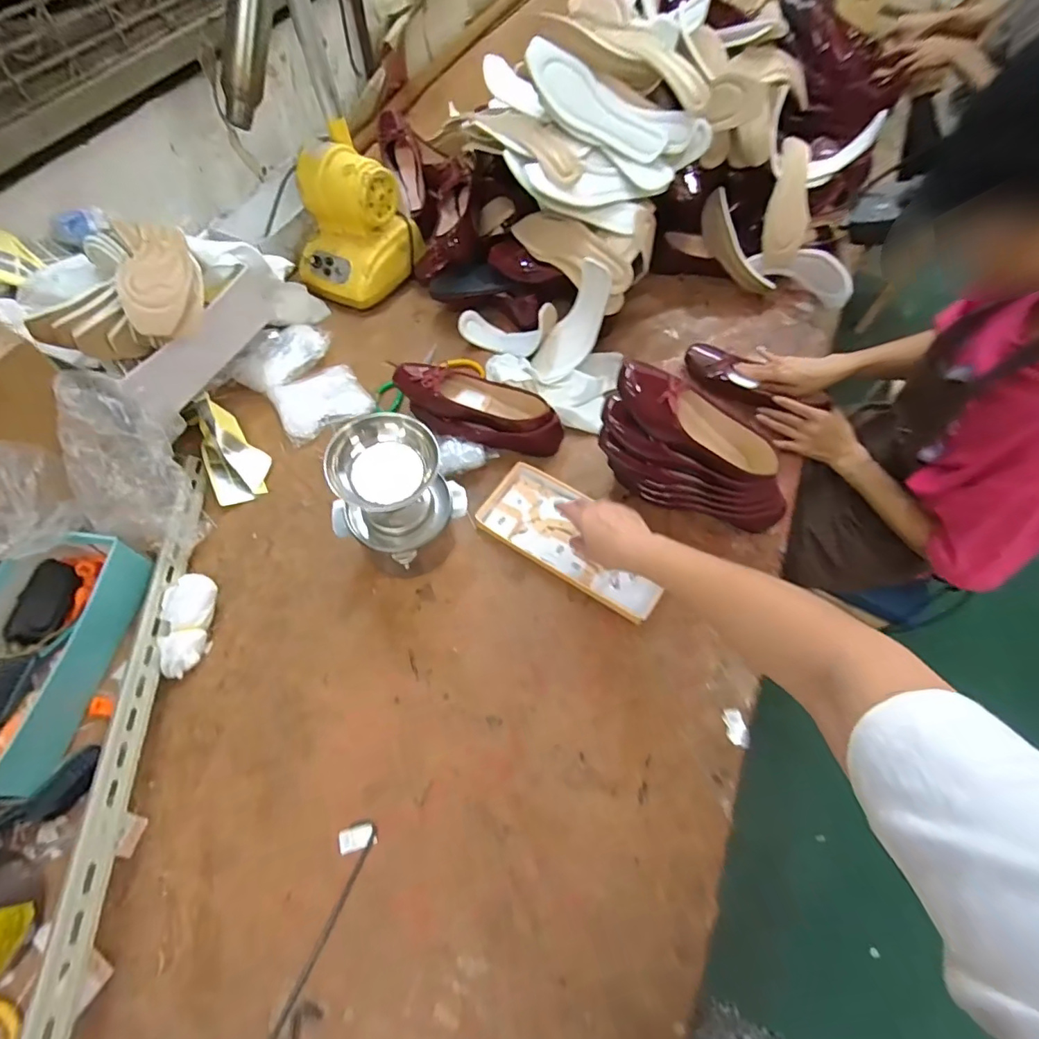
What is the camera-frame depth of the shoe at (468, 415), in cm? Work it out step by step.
Edge pixels: (393, 381), (563, 428)
Physical span parallel to the image plane ≈ 28.7 cm
Apparent span = √((563 − 393)² + (428 − 381)²) = 176 px
Focal length ≈ 510 px
Distance from the camera = focal length × physical span ÷ apparent span = 510 × 28.7 ÷ 176 = 83.2 cm
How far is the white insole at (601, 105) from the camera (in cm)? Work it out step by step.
Edge pixels: (525, 55), (659, 157)
Physical span parallel to the image plane ≈ 25.8 cm
Apparent span = √((659 − 525)² + (157 − 55)²) = 168 px
Distance from the camera = focal length × physical span ÷ apparent span = 510 × 25.8 ÷ 168 = 78.3 cm
